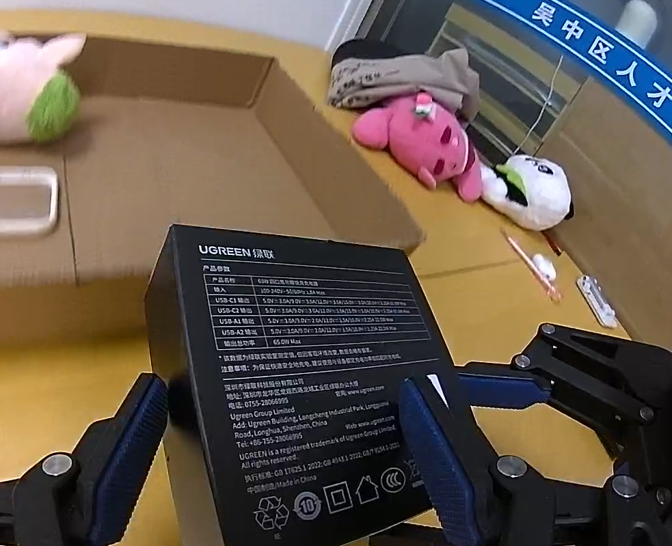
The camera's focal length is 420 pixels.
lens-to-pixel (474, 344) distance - 42 centimetres
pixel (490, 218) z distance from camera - 69 centimetres
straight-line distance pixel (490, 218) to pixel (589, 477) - 45 centimetres
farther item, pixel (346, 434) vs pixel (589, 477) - pixel (589, 477)
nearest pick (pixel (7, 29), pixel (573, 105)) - pixel (7, 29)
